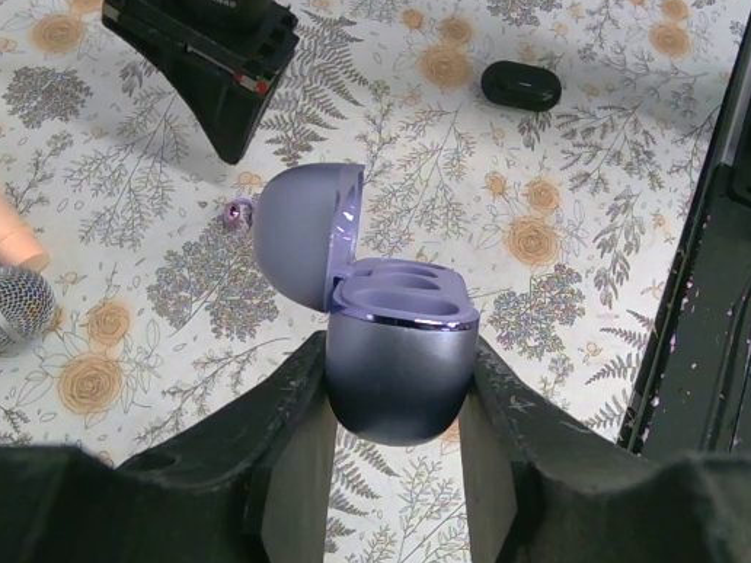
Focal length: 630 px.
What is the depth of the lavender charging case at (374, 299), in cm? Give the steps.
Real size: about 5.4 cm
Edge pixels: (307, 165), (442, 432)
Size in pixels = sqrt((442 - 307)^2 + (432 - 165)^2) = 299 px
Distance = focal length * real size / size in pixels = 630 * 5.4 / 299 = 11.4 cm
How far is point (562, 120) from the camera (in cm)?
52.9
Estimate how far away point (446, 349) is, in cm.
10.5
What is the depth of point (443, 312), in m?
0.111
